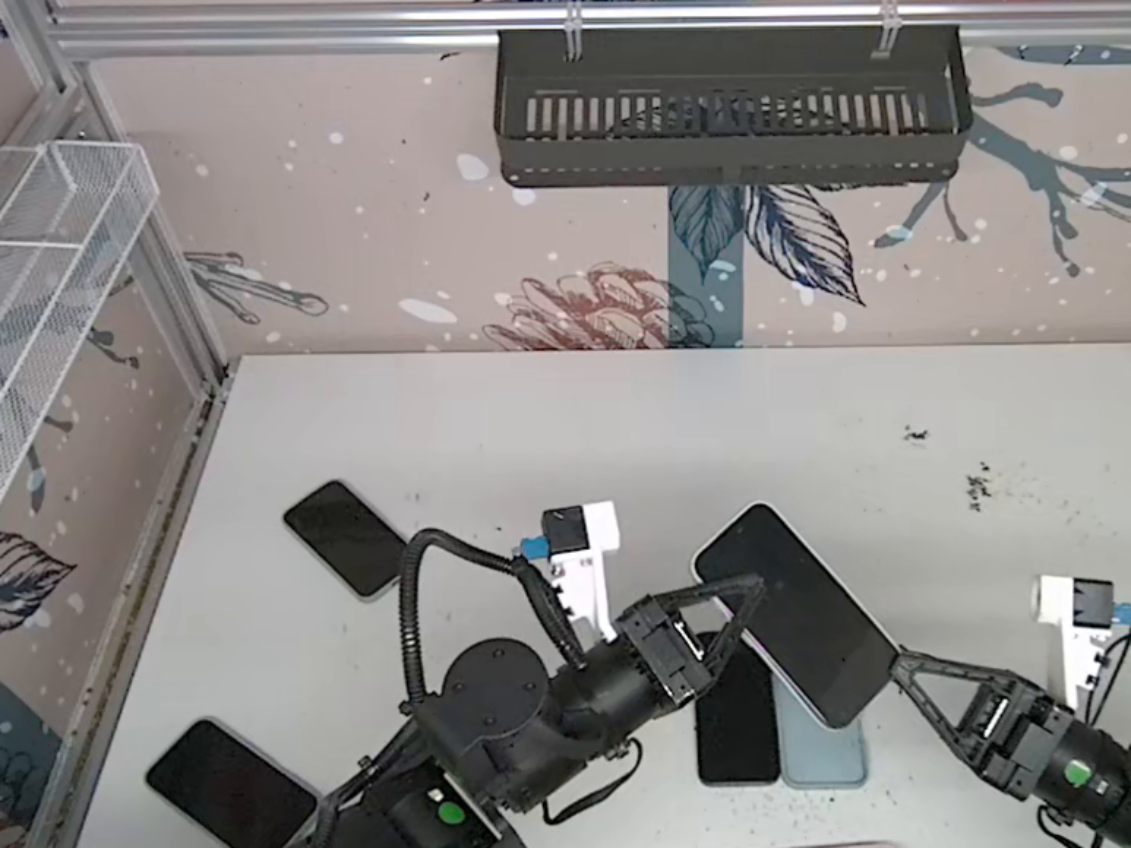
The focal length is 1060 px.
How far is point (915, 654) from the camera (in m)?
0.70
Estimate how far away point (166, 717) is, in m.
0.96
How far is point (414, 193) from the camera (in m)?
1.13
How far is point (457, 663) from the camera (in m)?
0.57
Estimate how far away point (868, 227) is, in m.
1.17
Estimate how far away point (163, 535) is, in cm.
116.1
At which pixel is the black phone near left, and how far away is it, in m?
(223, 766), 0.924 m
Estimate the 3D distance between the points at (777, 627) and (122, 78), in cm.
82.2
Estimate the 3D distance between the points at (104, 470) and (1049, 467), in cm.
103.1
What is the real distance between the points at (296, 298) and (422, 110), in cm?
30.6
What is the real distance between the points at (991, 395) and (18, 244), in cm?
98.8
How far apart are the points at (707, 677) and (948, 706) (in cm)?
17.7
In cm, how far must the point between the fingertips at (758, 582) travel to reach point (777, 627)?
3.3
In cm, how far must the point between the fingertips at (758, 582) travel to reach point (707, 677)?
8.0
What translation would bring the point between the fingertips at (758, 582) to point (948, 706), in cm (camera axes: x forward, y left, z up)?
1.2, -12.8, -8.4
